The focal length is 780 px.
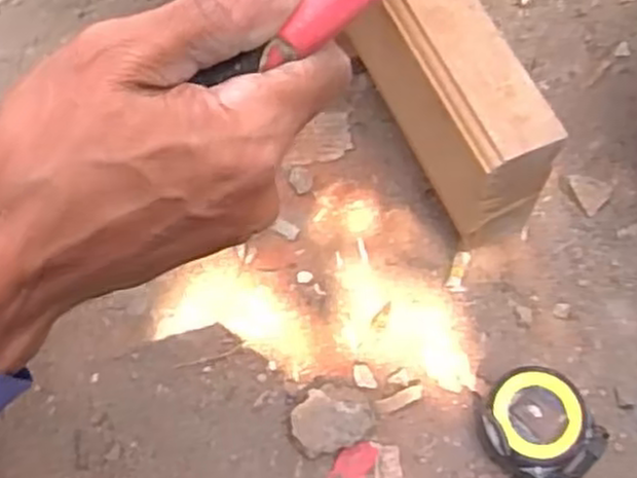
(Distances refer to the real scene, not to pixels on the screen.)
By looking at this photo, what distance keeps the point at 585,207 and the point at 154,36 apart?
446mm

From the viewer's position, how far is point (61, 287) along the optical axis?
0.259 meters

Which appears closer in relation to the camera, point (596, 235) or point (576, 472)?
point (576, 472)

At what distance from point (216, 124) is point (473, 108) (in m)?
0.273

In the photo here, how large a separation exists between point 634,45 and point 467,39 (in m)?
0.231

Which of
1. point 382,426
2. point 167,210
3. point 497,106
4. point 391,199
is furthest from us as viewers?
point 391,199

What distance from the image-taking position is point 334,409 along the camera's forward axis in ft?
1.763

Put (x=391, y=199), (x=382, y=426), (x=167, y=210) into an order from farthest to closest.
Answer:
1. (x=391, y=199)
2. (x=382, y=426)
3. (x=167, y=210)

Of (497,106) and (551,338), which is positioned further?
(551,338)

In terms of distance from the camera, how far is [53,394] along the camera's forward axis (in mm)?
576

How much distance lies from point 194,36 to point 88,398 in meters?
0.397

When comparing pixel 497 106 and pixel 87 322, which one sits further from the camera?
pixel 87 322

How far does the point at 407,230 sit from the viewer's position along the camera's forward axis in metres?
0.617

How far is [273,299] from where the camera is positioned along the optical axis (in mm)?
591

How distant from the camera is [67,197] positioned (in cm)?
24.1

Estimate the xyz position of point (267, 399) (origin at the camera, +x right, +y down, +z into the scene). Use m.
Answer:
(-0.037, 0.116, 0.568)

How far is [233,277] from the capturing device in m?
0.601

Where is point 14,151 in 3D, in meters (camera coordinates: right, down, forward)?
(-0.091, -0.026, 0.239)

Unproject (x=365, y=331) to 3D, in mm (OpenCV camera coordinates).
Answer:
(35, 69, 584)

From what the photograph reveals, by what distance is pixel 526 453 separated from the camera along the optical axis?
1.637 ft

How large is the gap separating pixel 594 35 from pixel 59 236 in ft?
1.813

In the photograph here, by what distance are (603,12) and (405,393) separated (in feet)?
1.222

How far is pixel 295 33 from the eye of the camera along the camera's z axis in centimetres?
24.8
